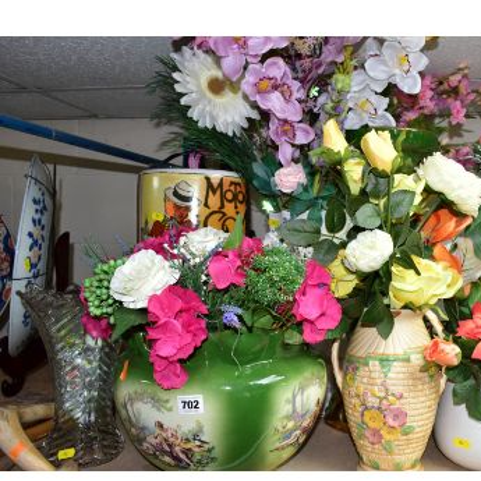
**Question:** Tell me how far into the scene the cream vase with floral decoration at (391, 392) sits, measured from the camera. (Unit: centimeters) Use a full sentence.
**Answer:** The camera is separated from the cream vase with floral decoration at (391, 392) by 111.0 cm.

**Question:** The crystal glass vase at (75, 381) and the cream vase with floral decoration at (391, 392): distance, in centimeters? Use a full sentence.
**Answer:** The vector from the crystal glass vase at (75, 381) to the cream vase with floral decoration at (391, 392) has a length of 42.5 cm.

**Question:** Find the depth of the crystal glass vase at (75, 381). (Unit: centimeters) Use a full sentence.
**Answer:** The z-distance from the camera to the crystal glass vase at (75, 381) is 120.2 cm.

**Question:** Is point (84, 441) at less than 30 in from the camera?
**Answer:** No.

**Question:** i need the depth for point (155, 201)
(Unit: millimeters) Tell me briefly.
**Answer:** From the lens, point (155, 201) is about 1312 mm away.

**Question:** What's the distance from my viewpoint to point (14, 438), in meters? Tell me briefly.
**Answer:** Along the camera's viewing axis, point (14, 438) is 1.121 m out.

